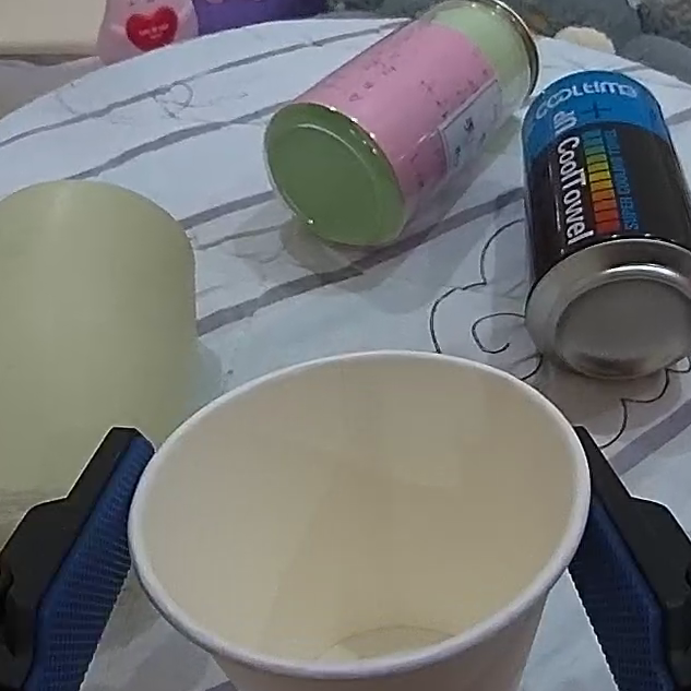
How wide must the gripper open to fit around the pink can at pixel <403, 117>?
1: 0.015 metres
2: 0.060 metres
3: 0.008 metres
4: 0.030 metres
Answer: 2
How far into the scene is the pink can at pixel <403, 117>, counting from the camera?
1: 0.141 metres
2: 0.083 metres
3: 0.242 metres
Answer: 3
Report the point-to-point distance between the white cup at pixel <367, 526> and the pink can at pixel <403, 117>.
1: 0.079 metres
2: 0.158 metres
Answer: 2
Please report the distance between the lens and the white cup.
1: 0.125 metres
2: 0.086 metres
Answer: 1
